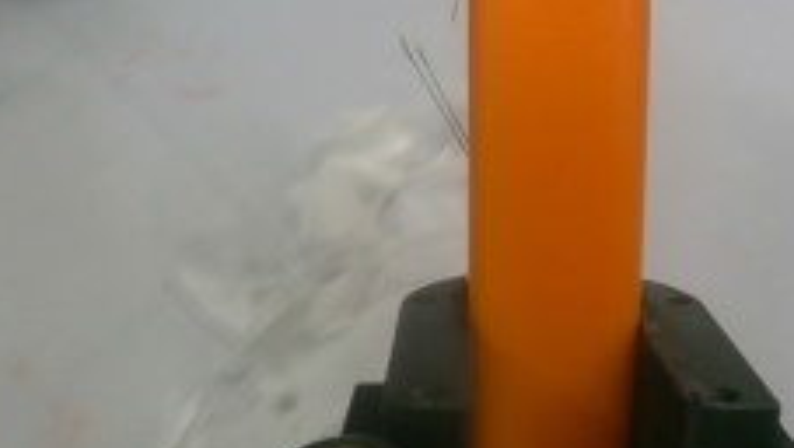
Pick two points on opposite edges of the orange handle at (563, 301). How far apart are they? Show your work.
Real span ≈ 2.0 cm
Edges: (470, 301), (638, 301)
Span in the image = 638 - 470 = 168 px
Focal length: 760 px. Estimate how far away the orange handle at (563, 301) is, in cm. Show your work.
Distance from the camera = focal length * real span / span in the image = 760 * 2.0 / 168 = 9.0 cm
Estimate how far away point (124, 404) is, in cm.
24.7
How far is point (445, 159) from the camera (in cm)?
28.3
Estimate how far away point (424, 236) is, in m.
0.269
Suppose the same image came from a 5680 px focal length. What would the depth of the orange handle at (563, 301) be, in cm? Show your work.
Distance from the camera = focal length * real span / span in the image = 5680 * 2.0 / 168 = 67.6 cm
